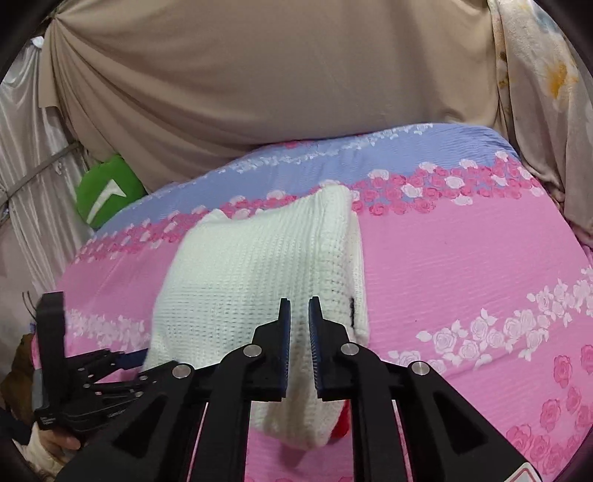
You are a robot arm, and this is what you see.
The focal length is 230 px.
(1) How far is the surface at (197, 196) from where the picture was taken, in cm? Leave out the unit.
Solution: 52
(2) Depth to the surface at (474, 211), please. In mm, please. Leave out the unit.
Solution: 258
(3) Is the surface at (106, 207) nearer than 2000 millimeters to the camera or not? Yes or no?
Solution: Yes
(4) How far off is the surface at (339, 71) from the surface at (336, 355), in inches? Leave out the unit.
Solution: 22
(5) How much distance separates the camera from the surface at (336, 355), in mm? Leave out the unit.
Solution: 76
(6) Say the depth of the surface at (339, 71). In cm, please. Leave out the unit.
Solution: 40
